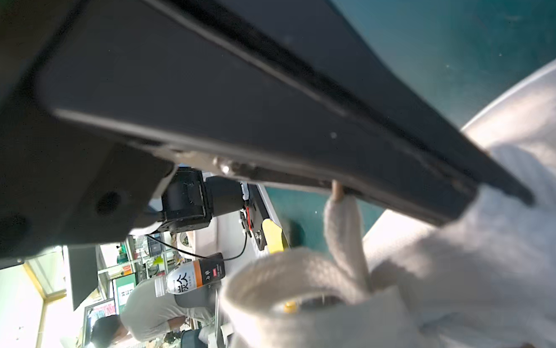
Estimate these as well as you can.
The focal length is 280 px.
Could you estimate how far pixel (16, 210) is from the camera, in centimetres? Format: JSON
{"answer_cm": 5.3}

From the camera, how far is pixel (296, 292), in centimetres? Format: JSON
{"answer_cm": 7.8}

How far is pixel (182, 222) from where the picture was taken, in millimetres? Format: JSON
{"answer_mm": 447}

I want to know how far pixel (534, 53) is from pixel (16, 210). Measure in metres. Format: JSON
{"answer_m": 0.158}

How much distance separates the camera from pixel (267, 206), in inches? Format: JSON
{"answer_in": 17.4}

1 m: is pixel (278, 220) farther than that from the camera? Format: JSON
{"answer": false}

